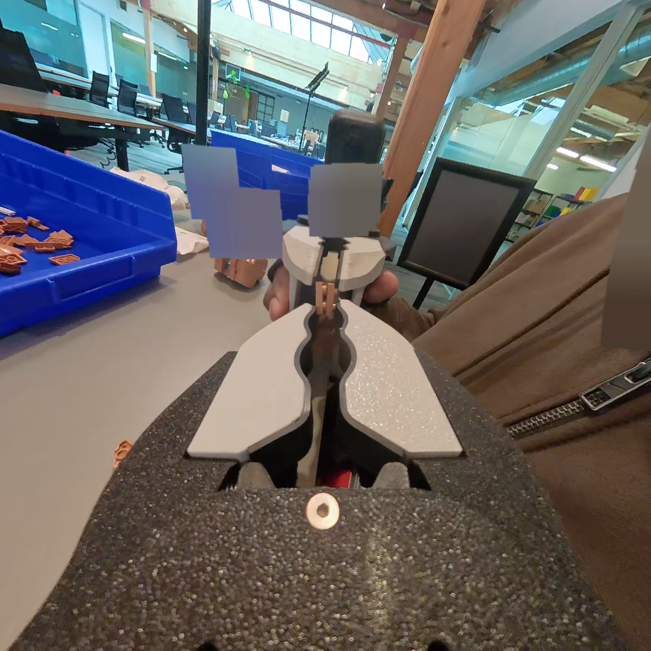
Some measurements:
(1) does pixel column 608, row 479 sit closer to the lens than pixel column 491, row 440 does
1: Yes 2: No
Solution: 2
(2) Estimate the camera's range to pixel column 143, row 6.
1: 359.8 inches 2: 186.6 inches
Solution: 2
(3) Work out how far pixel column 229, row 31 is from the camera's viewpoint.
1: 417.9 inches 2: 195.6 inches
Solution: 2
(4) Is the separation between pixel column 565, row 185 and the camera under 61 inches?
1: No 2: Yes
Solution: 1
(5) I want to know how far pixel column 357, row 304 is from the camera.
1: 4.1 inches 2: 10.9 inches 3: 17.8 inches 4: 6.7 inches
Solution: 4
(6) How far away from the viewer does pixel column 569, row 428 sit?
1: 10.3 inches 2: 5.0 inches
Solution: 2
